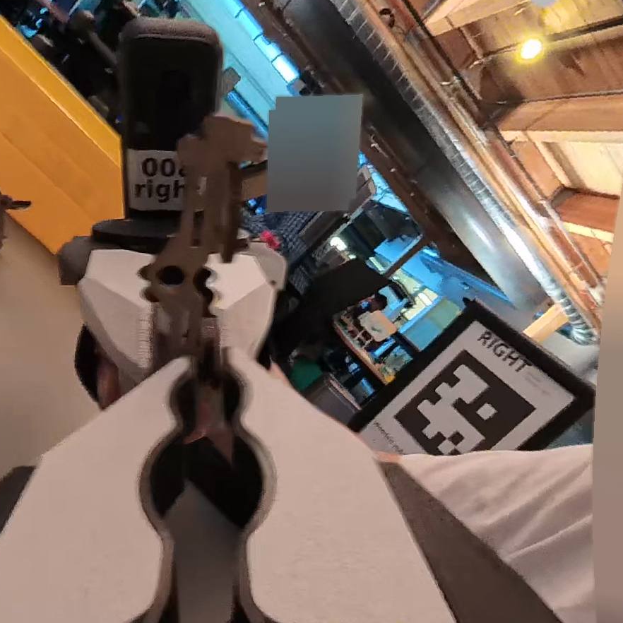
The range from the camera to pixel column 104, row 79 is 1128 mm.
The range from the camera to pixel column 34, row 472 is 84 mm.
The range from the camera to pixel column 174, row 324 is 145 mm.
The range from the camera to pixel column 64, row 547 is 70 mm.
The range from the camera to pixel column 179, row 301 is 141 mm.
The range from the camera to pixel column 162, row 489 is 93 mm.
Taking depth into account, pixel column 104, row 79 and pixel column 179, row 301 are 1140 mm apart.
